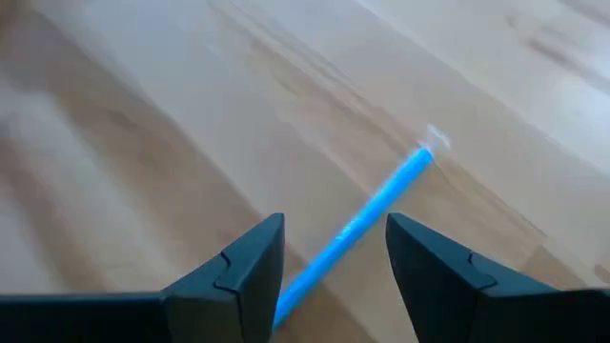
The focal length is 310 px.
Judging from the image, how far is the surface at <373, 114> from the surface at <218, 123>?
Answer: Roughly 84 millimeters.
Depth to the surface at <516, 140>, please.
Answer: The camera is 159 millimeters from the surface at <516, 140>.
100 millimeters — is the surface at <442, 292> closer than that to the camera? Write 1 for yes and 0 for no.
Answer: 1
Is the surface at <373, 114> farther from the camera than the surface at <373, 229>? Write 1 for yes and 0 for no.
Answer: 1
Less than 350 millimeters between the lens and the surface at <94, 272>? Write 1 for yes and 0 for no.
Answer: 1
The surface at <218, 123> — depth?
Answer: It's 168 millimeters away.
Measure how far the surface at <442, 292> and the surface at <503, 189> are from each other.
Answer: ~104 millimeters
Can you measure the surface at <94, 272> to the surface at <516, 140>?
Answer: The distance is about 216 millimeters.
